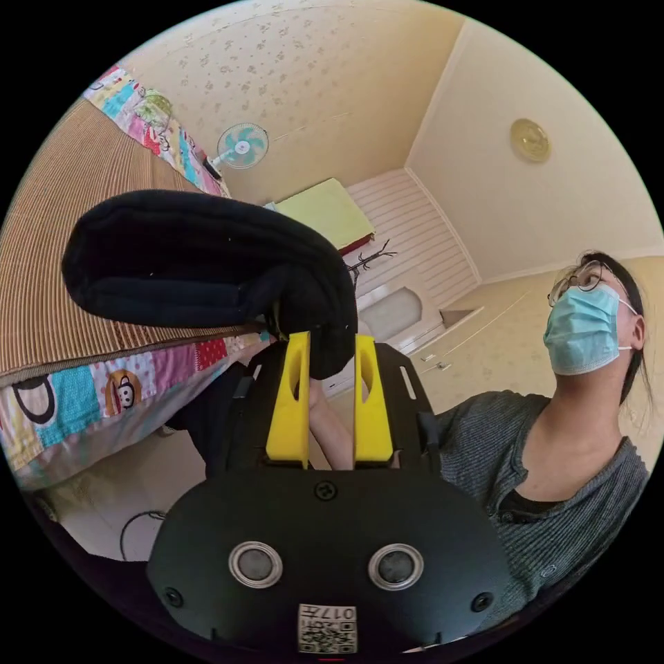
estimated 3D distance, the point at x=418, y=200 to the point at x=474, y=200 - 0.94 m.
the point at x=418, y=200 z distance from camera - 2.57 m.
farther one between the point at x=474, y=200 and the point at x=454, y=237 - The point at x=454, y=237.
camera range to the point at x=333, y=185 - 2.25 m.
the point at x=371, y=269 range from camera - 2.72 m.
